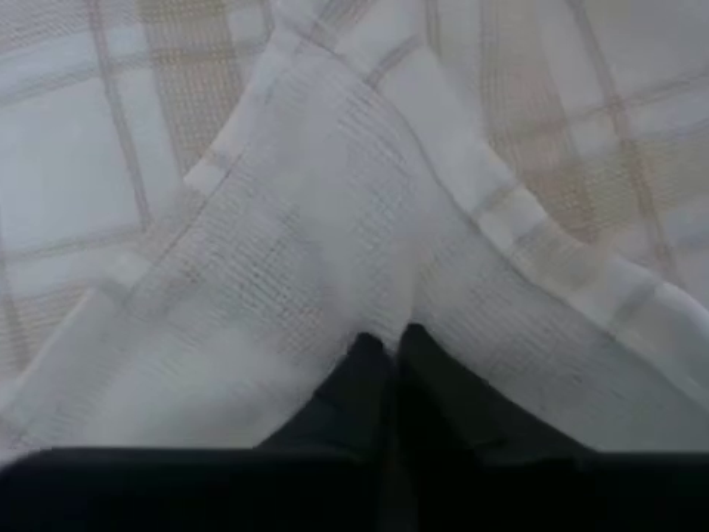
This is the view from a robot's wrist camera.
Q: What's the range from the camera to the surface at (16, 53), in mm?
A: 115 mm
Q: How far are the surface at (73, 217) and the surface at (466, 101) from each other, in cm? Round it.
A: 10 cm
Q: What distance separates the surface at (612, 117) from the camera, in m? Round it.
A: 0.11 m
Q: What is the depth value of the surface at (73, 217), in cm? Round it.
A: 11 cm
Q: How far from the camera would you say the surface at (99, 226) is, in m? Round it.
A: 0.11 m
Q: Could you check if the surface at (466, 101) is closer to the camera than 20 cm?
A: yes
